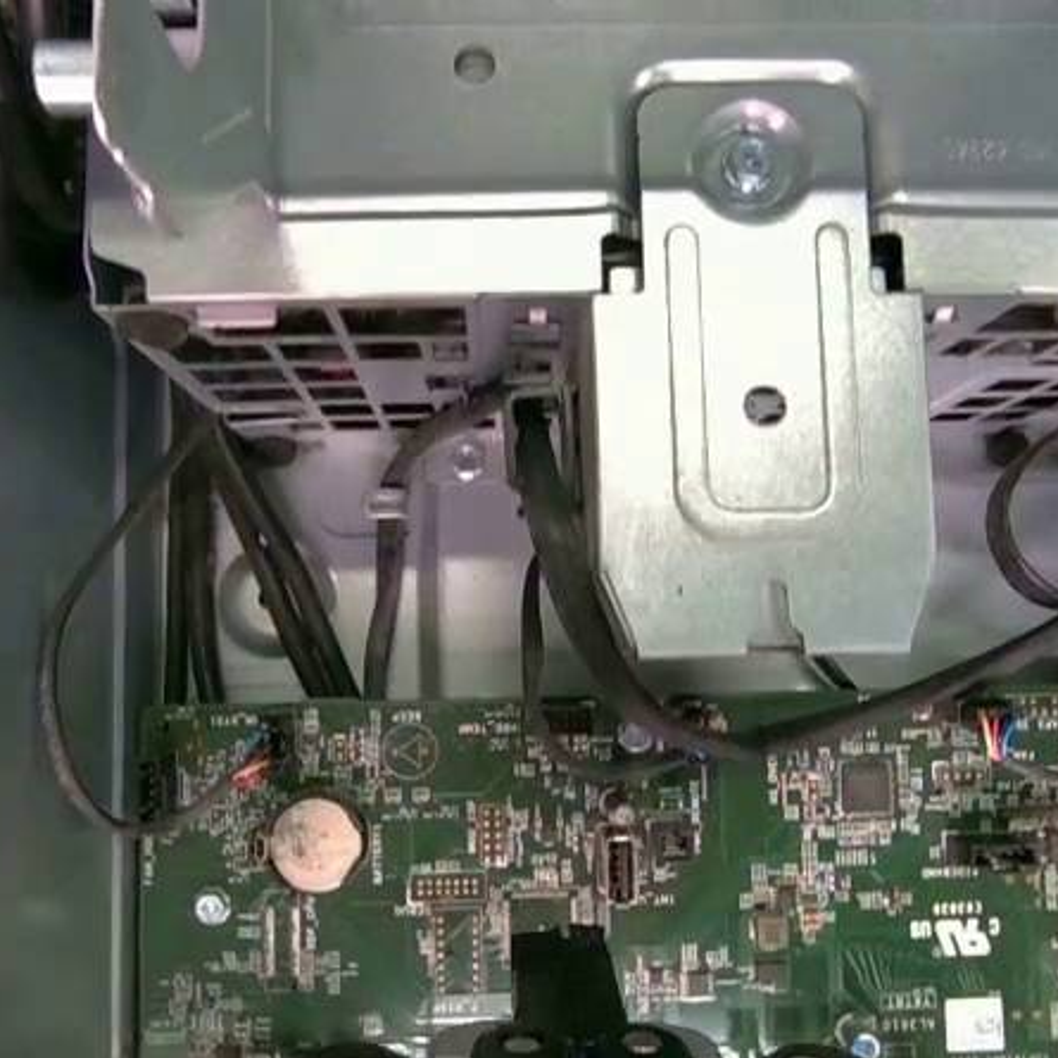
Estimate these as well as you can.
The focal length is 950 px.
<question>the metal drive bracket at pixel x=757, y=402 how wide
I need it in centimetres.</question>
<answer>It measures about 4.8 centimetres.</answer>
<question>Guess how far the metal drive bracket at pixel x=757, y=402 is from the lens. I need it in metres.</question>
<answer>That's 0.137 metres.</answer>
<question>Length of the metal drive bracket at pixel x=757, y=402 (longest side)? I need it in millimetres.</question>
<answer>close to 86 millimetres</answer>
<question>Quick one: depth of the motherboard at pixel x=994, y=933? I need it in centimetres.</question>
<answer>About 21.0 centimetres from the camera.</answer>
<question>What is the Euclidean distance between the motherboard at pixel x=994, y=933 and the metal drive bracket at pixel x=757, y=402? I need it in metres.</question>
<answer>roughly 0.148 metres</answer>
